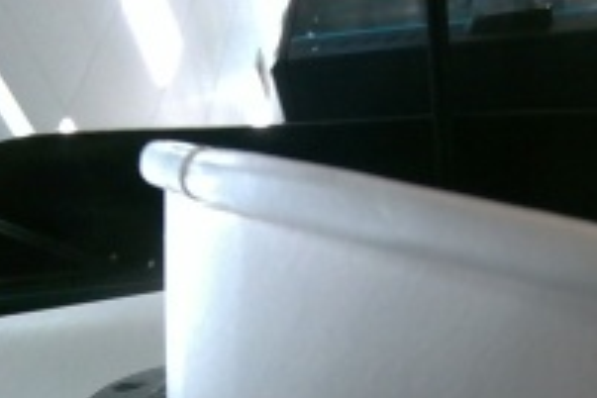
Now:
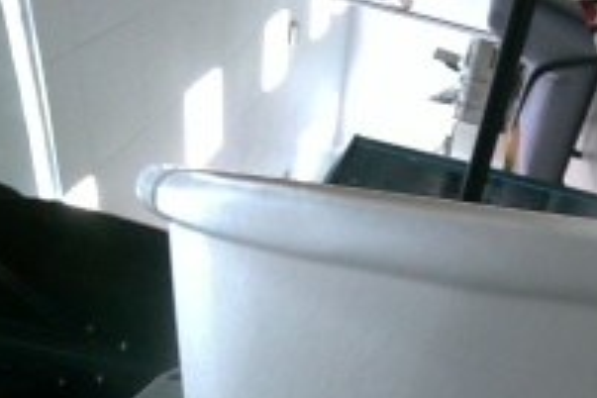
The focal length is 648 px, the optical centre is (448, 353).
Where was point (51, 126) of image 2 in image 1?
[5, 76]
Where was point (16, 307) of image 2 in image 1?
[39, 259]
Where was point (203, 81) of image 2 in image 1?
out of view
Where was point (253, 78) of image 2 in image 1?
out of view
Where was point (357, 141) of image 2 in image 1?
out of view
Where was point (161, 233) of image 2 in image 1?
[138, 135]
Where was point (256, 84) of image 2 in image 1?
out of view
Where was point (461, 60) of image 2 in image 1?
out of view
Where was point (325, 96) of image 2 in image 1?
out of view
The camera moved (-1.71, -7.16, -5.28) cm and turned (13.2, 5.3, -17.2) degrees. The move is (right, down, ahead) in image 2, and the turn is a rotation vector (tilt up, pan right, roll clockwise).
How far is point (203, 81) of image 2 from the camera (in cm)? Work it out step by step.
Match in image 1: out of view, so can't triangulate
Depth by eye ≈ 368.7 cm
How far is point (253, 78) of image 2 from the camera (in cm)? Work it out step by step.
Match in image 1: out of view, so can't triangulate
Depth by eye ≈ 418.0 cm
